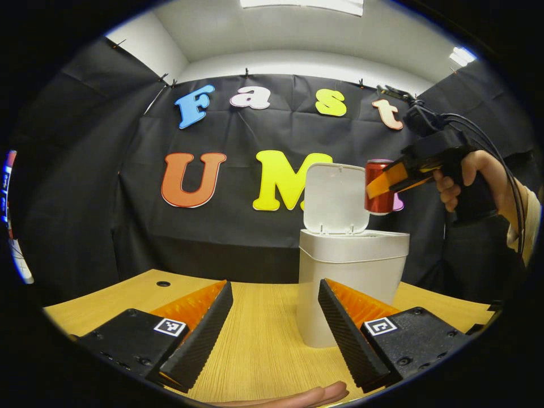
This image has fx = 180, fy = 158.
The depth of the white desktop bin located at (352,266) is 0.219 m.
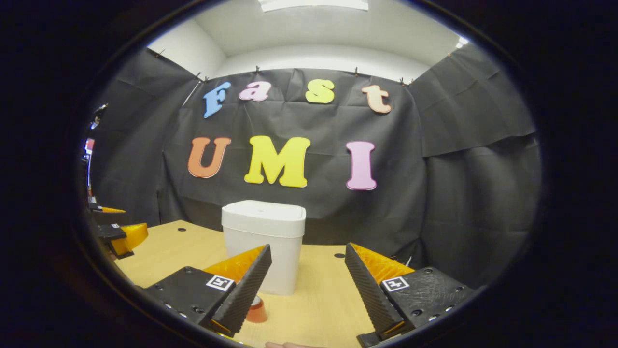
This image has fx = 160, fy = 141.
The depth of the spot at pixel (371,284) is 0.071 m.
